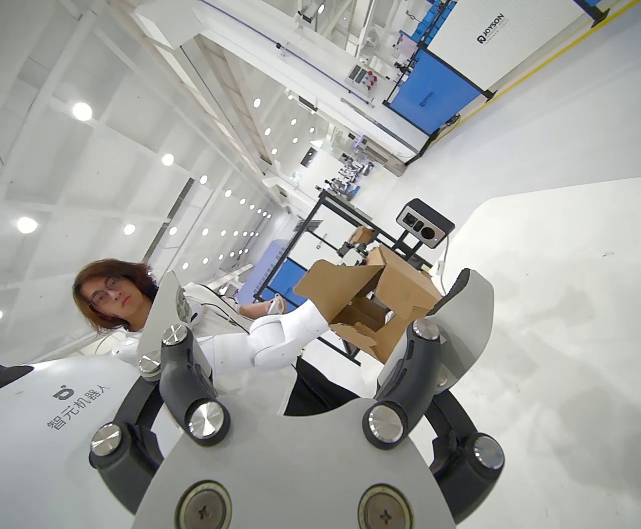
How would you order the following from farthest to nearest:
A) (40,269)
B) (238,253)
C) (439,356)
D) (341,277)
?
1. (238,253)
2. (40,269)
3. (341,277)
4. (439,356)

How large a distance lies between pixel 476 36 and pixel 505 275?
10.576 feet

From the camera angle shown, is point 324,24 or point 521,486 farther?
point 324,24

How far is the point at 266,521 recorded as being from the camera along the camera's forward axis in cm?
4.4

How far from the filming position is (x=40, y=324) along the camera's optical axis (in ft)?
10.019

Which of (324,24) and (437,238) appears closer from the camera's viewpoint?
(437,238)

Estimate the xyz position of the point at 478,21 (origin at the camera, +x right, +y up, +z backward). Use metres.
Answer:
(1.727, 2.313, -2.071)

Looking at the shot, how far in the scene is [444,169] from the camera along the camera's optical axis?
2.936 m

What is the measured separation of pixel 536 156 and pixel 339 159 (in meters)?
4.417

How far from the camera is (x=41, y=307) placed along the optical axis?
297.9cm

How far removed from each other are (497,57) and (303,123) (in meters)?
4.095

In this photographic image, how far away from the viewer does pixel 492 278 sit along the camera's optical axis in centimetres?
45.4

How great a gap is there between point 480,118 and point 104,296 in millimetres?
3913

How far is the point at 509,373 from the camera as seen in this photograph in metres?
0.323

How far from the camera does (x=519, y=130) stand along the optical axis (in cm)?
184.6

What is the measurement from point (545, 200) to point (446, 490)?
0.597 meters

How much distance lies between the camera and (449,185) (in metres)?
2.531

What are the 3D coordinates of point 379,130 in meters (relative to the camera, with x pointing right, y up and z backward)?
(1.253, 2.135, -3.974)

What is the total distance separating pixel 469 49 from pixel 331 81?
183.4 cm

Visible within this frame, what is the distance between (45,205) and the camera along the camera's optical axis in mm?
2561

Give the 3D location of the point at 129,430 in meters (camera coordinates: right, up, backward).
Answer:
(-0.050, -0.049, -0.066)

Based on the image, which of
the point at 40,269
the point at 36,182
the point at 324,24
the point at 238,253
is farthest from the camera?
the point at 238,253

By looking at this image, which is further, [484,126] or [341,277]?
[484,126]
